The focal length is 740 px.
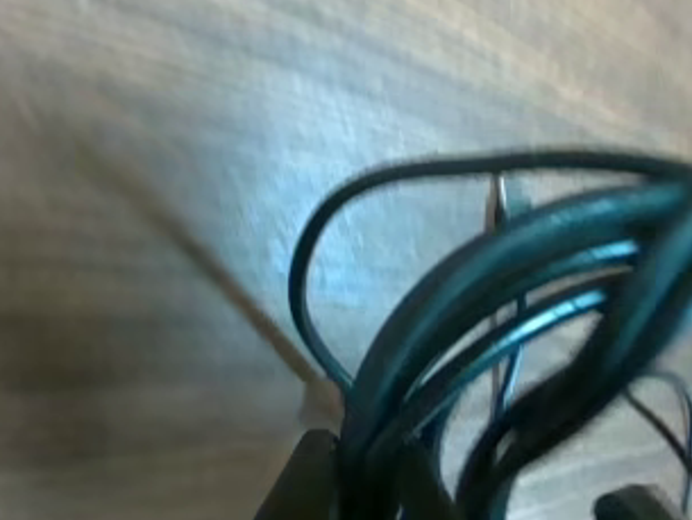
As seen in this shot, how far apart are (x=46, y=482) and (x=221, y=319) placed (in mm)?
42

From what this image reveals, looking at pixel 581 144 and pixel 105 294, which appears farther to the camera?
pixel 581 144

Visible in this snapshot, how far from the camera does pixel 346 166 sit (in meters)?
0.165

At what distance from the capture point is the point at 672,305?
0.271 feet

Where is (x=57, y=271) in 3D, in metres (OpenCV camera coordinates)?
(-0.047, 0.002, 0.122)

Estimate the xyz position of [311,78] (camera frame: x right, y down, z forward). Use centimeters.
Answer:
(-0.7, -3.9, 15.4)

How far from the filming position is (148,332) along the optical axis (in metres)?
0.137

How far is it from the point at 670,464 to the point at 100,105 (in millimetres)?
317

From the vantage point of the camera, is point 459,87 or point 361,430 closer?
point 361,430

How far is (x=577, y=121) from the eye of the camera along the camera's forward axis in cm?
23.6

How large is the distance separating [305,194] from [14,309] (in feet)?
0.206

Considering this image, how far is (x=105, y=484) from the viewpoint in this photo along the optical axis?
135 millimetres

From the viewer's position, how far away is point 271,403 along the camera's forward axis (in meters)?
0.161

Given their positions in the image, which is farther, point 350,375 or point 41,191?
point 350,375

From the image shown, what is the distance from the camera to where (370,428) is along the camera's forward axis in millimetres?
92

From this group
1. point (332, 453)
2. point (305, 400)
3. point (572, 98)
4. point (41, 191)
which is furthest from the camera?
point (572, 98)

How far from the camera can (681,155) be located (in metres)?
0.302

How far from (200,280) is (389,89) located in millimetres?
65

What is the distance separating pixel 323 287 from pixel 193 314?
0.034m

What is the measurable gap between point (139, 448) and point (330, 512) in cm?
7.6

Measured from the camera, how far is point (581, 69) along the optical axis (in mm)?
232

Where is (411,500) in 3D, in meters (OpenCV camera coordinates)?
(0.007, 0.024, 0.075)

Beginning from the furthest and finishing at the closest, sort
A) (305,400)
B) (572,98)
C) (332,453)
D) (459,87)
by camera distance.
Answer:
(572,98) → (459,87) → (305,400) → (332,453)
